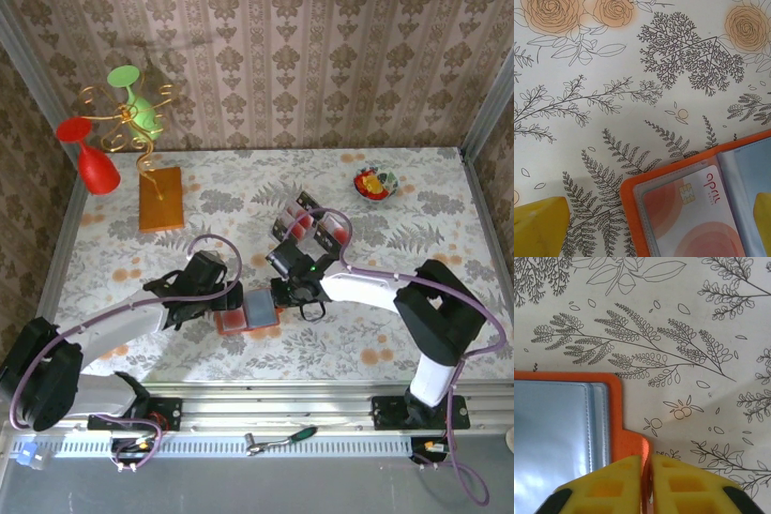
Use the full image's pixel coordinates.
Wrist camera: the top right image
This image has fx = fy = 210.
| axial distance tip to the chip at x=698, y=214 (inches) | 1.1 |
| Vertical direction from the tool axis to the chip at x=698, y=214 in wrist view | down |
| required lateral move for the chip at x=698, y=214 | right |
